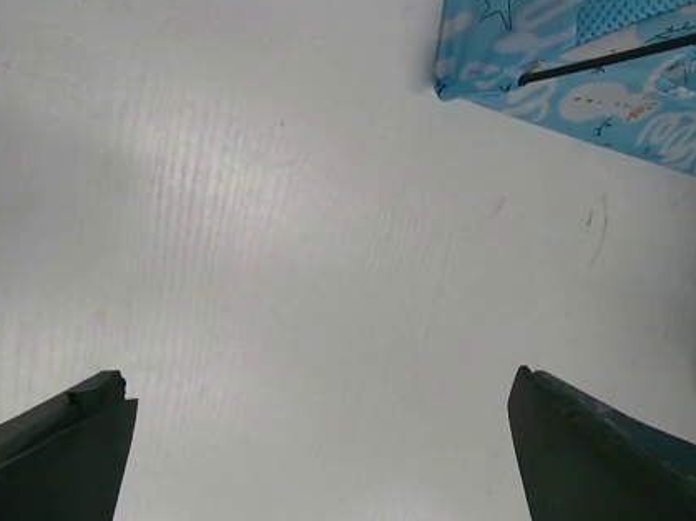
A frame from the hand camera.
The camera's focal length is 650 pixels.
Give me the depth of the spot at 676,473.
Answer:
Roughly 3.4 inches
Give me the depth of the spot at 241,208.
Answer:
Roughly 11.5 inches
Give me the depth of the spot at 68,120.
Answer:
Roughly 9.8 inches
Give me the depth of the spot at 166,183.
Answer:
Roughly 10.7 inches
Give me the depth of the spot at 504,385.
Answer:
Roughly 16.2 inches
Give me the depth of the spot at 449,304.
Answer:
Roughly 14.6 inches
